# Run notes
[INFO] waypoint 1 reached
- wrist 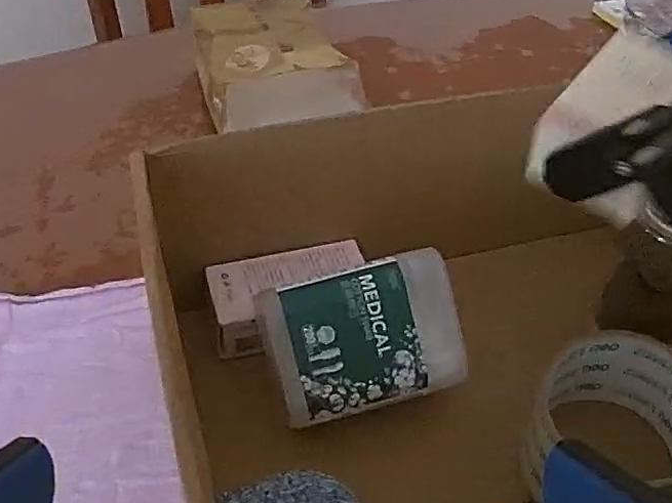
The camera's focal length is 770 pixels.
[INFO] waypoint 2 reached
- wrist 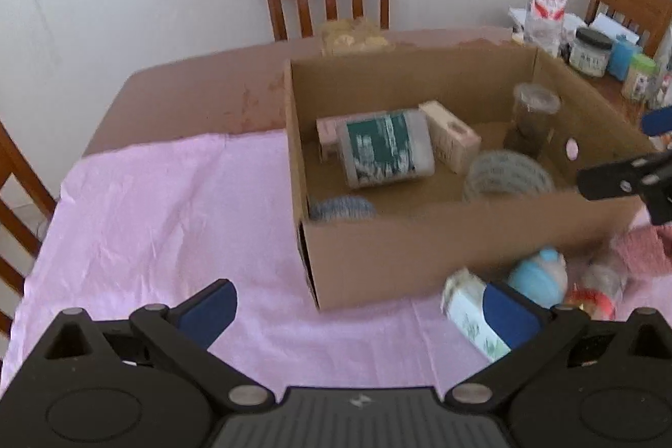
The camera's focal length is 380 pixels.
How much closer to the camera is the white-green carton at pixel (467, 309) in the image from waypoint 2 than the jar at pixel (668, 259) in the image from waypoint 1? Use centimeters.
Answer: 7.4 centimetres
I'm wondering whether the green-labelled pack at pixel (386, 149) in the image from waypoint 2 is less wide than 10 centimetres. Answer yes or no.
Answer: yes
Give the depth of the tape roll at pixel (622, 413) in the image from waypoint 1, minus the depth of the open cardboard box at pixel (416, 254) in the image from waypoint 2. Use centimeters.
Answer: 10.6 centimetres
